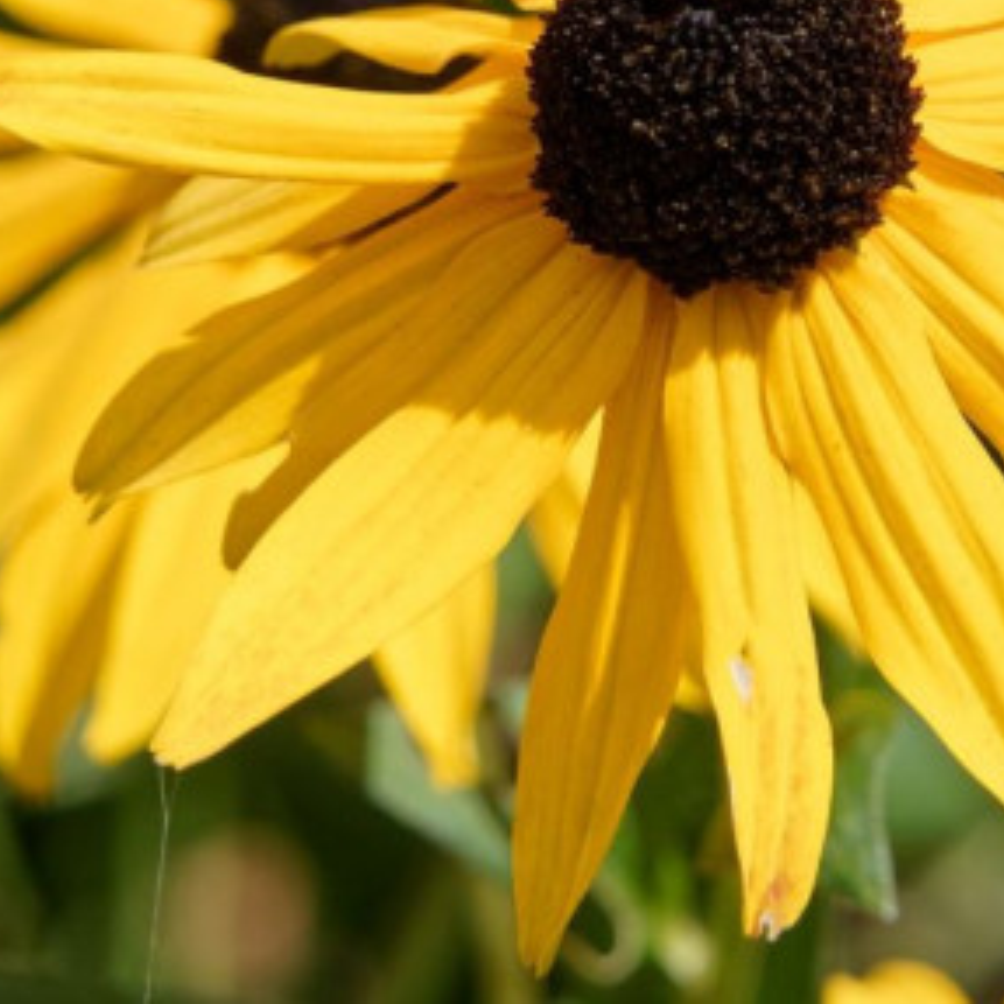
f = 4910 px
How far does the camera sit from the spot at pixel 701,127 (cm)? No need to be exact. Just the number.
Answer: 23
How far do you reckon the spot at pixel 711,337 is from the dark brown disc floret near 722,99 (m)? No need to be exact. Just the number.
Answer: 0.01
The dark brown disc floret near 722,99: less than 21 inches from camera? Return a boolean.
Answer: true
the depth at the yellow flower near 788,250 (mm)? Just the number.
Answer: 228
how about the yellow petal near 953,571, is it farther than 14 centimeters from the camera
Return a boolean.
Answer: true
